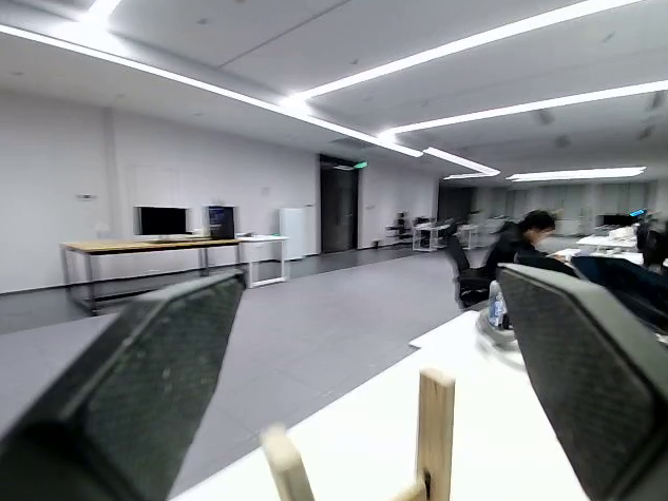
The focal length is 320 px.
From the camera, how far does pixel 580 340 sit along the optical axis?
0.059m

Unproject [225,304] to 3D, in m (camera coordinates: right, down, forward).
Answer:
(-0.029, 0.014, 0.085)

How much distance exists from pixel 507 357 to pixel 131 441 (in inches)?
33.34

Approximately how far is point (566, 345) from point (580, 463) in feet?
0.076

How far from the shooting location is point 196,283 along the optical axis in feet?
0.251

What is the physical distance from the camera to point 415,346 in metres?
0.802

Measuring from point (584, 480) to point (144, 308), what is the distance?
9.1 centimetres

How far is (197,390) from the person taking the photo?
0.071 m

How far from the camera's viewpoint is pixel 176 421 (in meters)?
0.064

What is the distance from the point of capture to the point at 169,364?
0.063 meters

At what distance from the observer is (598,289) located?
0.065m

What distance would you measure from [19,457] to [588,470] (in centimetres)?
9.3

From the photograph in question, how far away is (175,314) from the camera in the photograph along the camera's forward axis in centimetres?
6.5

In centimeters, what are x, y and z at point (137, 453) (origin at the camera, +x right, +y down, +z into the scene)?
(-3.4, 3.5, 5.5)

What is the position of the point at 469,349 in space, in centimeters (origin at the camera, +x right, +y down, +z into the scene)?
(34.1, 25.0, 78.0)

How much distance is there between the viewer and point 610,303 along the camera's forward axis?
0.202 ft
